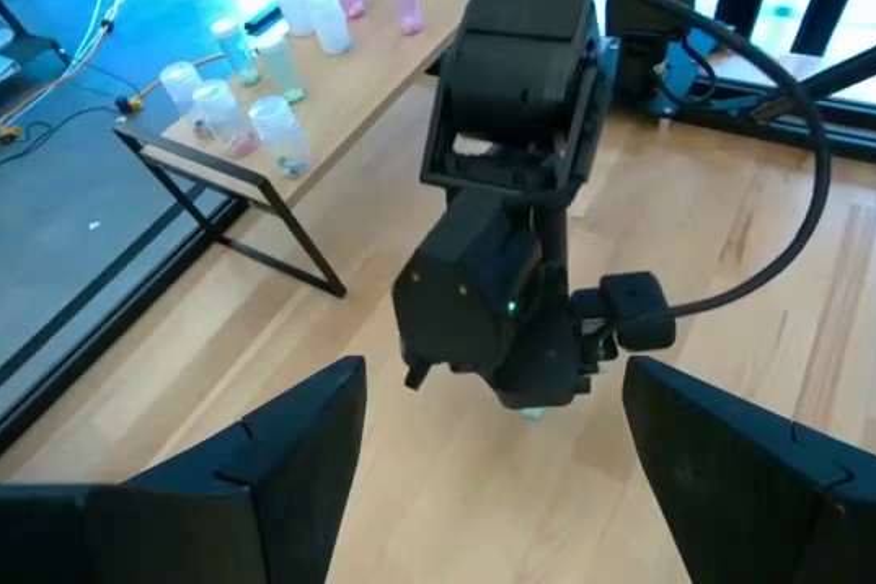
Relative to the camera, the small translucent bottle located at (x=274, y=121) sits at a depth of 41.4 cm.
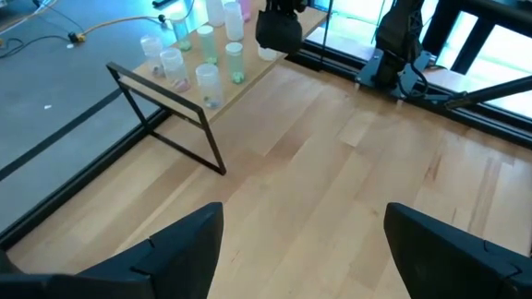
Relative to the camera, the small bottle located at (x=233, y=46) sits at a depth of 46.0 cm.
